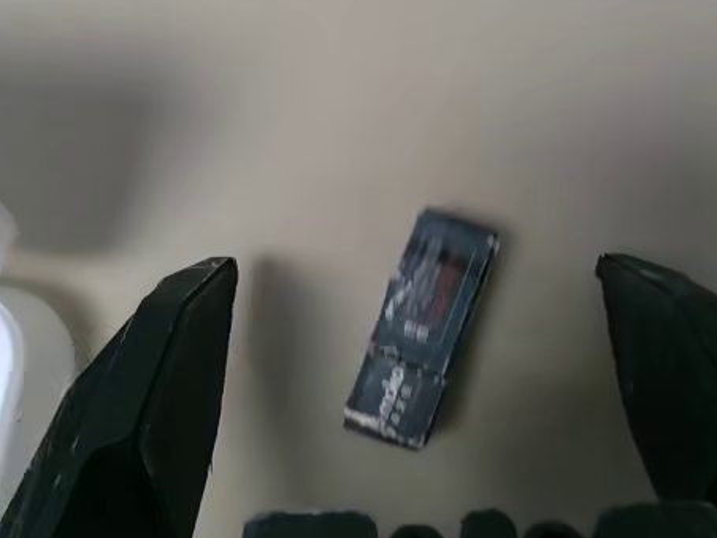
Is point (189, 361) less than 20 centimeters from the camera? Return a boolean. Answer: true
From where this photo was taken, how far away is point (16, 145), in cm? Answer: 14.8 centimeters
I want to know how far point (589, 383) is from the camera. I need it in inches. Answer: 4.7 inches
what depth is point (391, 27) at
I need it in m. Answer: 0.136 meters
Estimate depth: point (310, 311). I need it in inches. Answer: 5.1 inches
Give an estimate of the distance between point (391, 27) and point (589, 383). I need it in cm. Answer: 8.5 centimeters
